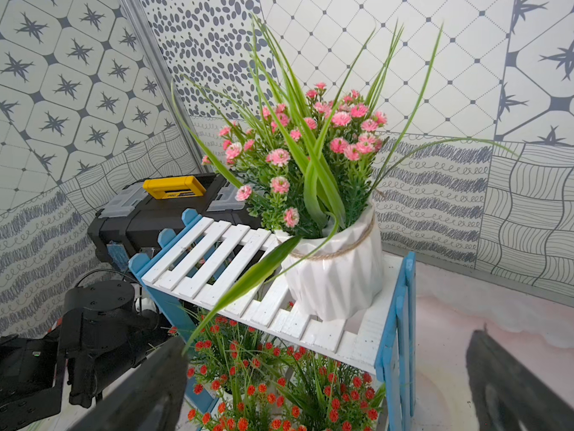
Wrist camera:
### Say how far the tool tip is from the rack at (x=329, y=337).
14.8 centimetres

